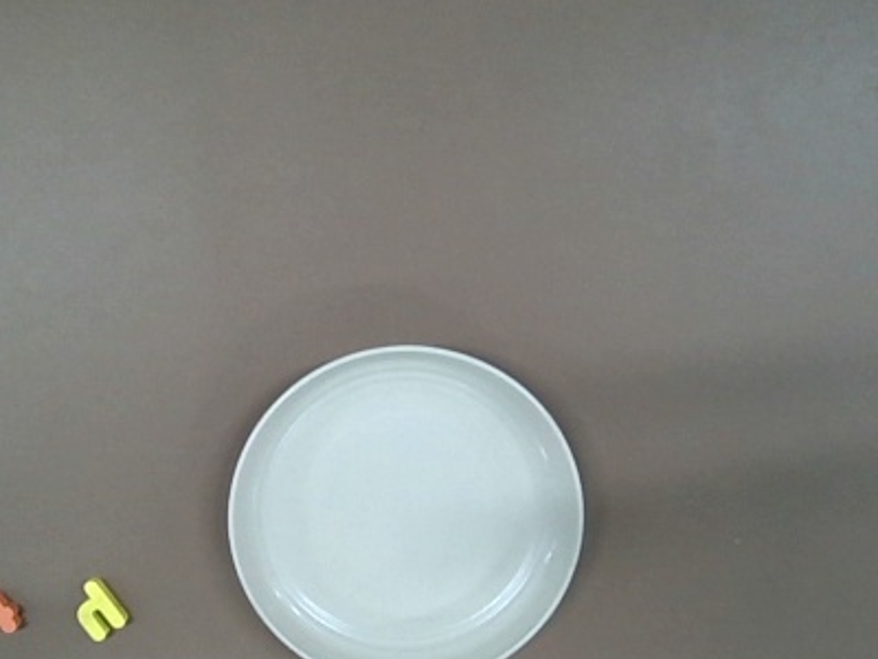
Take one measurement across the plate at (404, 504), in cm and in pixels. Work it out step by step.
True size ≈ 19.8 cm
Edge pixels: (229, 517), (582, 517)
Size in the image = 582 − 229 = 353 px
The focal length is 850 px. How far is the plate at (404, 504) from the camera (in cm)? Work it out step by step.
Distance from the camera = focal length × true size / size in the image = 850 × 19.8 / 353 = 47.7 cm
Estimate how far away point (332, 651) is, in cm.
49.5
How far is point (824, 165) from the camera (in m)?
0.466
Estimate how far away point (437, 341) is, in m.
0.481
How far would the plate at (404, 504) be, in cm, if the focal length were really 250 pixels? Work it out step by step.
Distance from the camera = focal length × true size / size in the image = 250 × 19.8 / 353 = 14.0 cm
